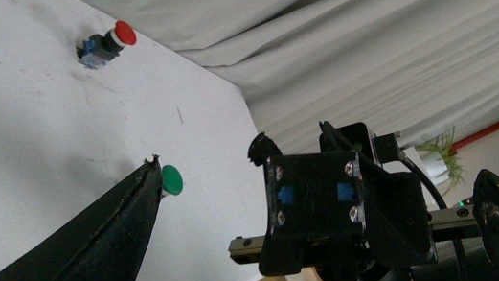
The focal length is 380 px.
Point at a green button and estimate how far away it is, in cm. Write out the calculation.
Position in the image: (172, 177)
Edge pixels: (172, 166), (172, 194)
Apparent size = 194 − 166 = 28 px
Actual size ≈ 3.3 cm
Distance = focal length × actual size / apparent size = 380 × 3.3 / 28 = 44.8 cm
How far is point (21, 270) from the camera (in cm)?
6.3
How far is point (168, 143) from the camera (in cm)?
62.7
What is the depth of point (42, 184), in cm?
37.7
